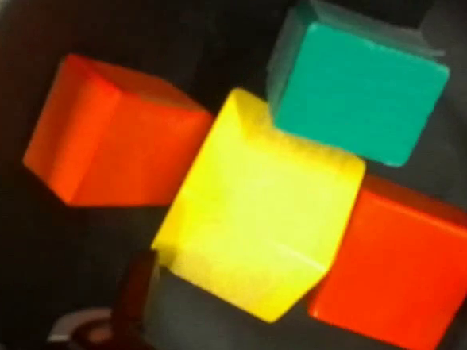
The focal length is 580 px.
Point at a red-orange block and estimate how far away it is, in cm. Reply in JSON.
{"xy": [405, 269], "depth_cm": 15.4}
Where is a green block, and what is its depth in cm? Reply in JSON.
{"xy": [361, 90], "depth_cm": 12.8}
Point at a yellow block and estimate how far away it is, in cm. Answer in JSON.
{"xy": [262, 213], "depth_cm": 14.6}
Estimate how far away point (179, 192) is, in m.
0.150
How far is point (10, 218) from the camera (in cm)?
14.2
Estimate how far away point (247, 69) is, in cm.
16.4
